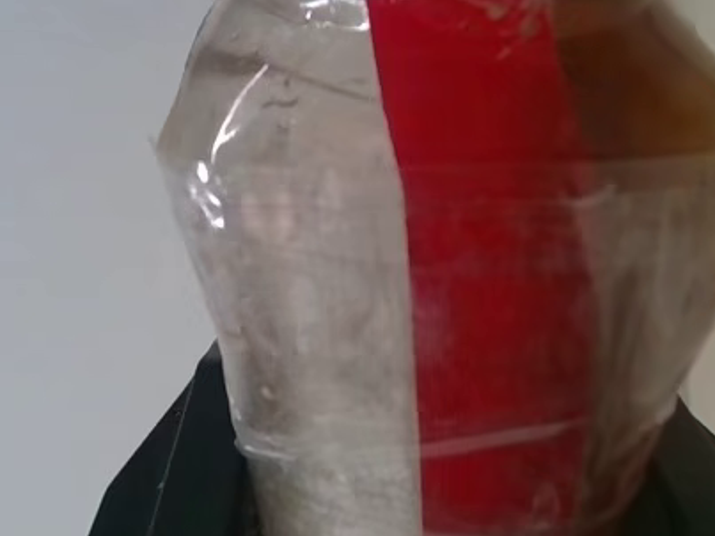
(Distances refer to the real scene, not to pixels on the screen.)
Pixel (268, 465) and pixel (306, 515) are 0.6cm apart.
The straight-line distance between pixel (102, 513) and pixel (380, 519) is 2.5cm.
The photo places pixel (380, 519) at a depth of 6.5cm.
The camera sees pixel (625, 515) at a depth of 6.8cm.
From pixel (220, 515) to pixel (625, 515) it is 3.9cm.
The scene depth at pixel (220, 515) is 6.2cm.
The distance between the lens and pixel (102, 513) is 6.3cm.
